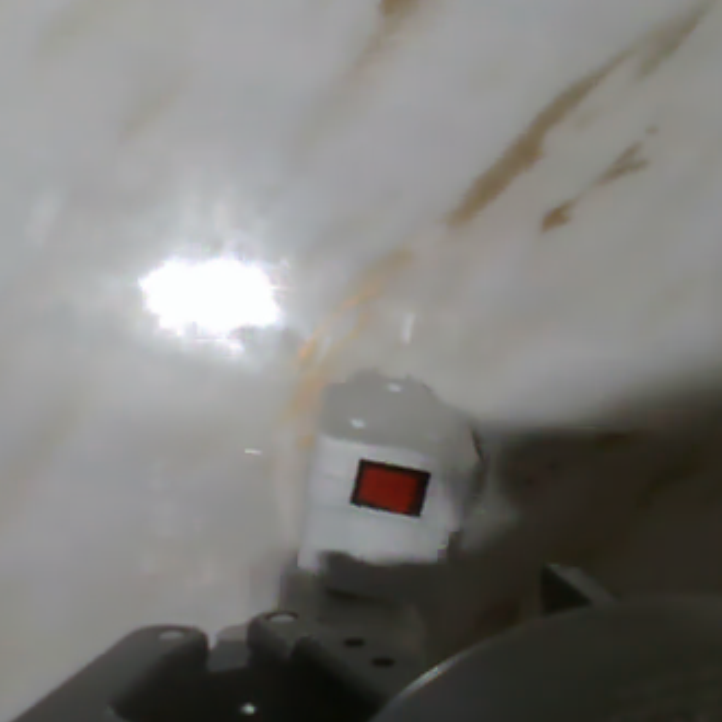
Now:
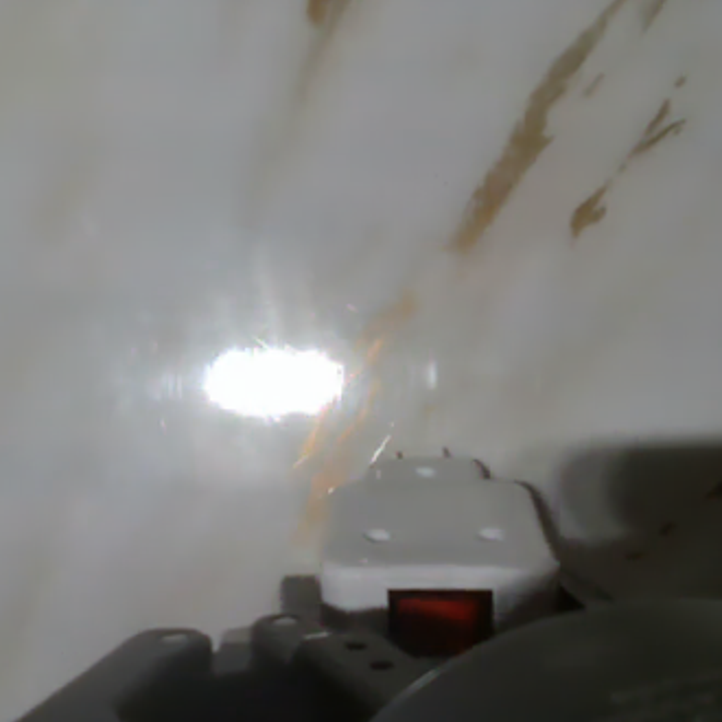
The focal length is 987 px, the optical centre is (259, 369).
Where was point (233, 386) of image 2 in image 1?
[251, 293]
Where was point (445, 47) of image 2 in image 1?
[478, 60]
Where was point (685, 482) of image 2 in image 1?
[579, 440]
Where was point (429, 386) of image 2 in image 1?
[404, 330]
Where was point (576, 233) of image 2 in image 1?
[545, 230]
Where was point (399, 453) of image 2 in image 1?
[374, 370]
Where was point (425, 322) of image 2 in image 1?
[412, 277]
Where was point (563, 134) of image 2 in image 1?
[553, 153]
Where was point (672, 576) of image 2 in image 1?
[552, 507]
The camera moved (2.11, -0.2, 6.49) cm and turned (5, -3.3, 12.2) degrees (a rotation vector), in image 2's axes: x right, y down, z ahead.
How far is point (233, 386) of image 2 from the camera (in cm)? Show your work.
Match in image 1: (251, 293)
Lens distortion: small
Corrected for the turn = (251, 293) rotated by (-5, 3.3, -12.2) degrees = (301, 376)
Disparity in x = 301 - 233 = 68 px
Pixels from centre = 301 - 259 = 42 px
Depth = (focal length · move right - pixels from centre · move ahead) / disparity = (987 · 2.11 - 42 · 6.49) / 68 = (2082.57 - 272.58) / 68 = 1809.99 / 68 = 26.6 cm
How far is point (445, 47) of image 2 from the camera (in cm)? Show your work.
Match in image 1: (478, 60)
Lens distortion: small
Corrected for the turn = (478, 60) rotated by (-5, 3.3, -12.2) degrees = (471, 104)
Disparity in y = 104 - 47 = 57 px
Pixels from centre = 104 - 369 = -265 px
Depth = (focal length · move down - pixels from centre · move ahead) / disparity = (987 · (-0.2) - (-265) · 6.49) / 57 = (-197.4 - (-1719.85)) / 57 = 1522.45 / 57 = 26.7 cm
